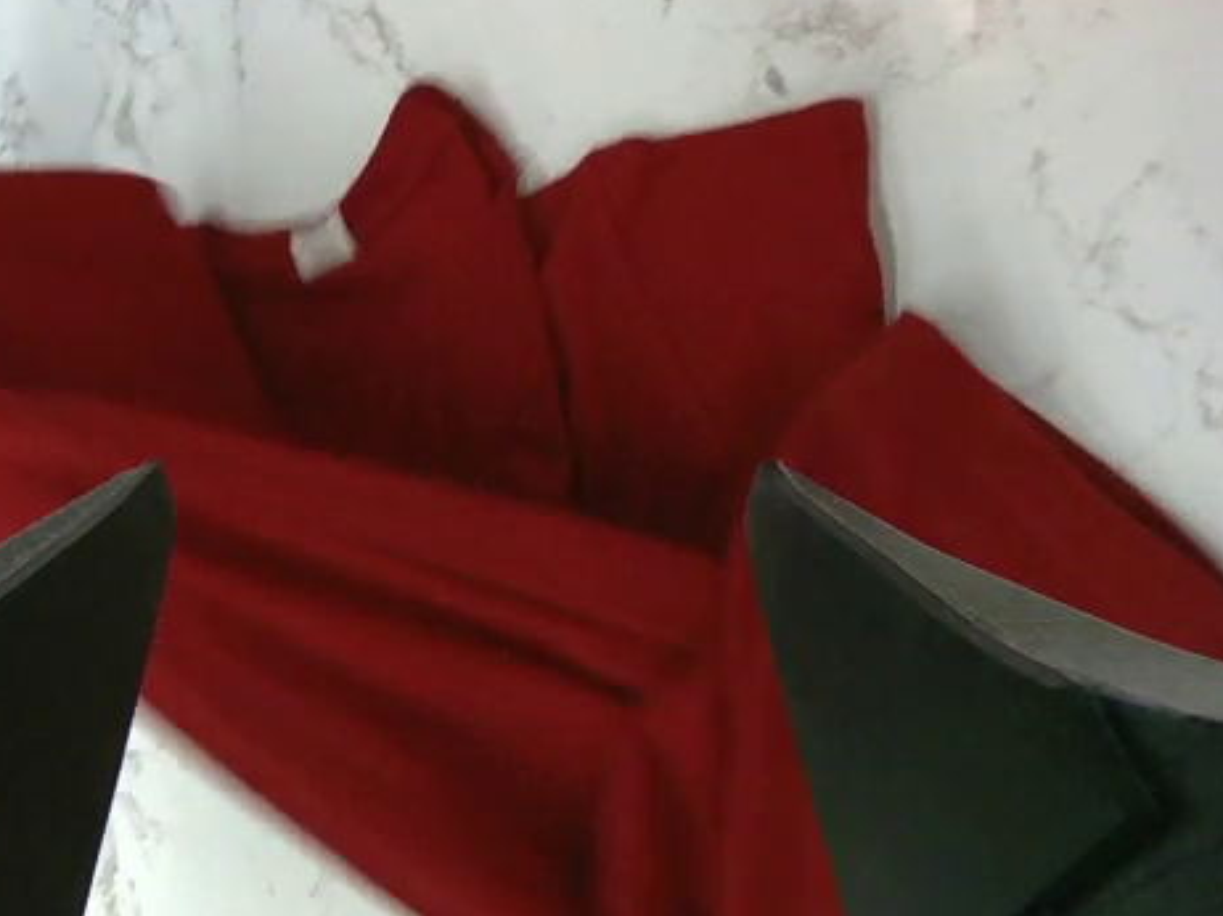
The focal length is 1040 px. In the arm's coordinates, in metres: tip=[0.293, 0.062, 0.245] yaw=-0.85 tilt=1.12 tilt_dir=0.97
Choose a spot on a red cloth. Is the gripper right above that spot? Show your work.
Red cloth: pixel (506, 697)
Spot straight below the gripper: (769, 525)
Offset right in the image ≈ -0.079 m
Offset up in the image ≈ -0.055 m
Image right, in the arm's axes = (cos(yaw), sin(yaw)) = (cos(-0.85), sin(-0.85)) = (0.660, -0.751)
Image up, in the arm's axes = (-sin(yaw), cos(yaw)) = (0.751, 0.660)
Move = offset right · image right + offset up · image up = -0.079 · (0.660, -0.751) + (-0.055) · (0.751, 0.660) = (-0.093, 0.023) m
New position = tip + move = (0.293, 0.062) + (-0.093, 0.023) = (0.200, 0.085) m
Distance to move = √((-0.093)² + 0.023²) = 0.096 m
Lined up (within 0.02 m)? 0.096 ≥ 0.02, so no
